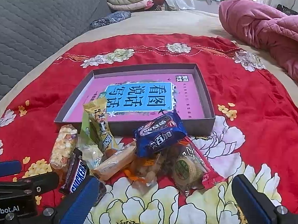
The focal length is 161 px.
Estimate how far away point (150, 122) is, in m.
0.238
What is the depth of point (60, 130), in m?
0.224
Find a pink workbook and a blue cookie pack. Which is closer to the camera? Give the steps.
Pink workbook: at (142, 98), depth ≈ 34.5 cm
Blue cookie pack: at (159, 134), depth ≈ 19.9 cm
Depths: 19.9 < 34.5
Closer: blue cookie pack
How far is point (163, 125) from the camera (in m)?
0.215
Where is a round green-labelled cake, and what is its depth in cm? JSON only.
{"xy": [186, 168], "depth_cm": 19.3}
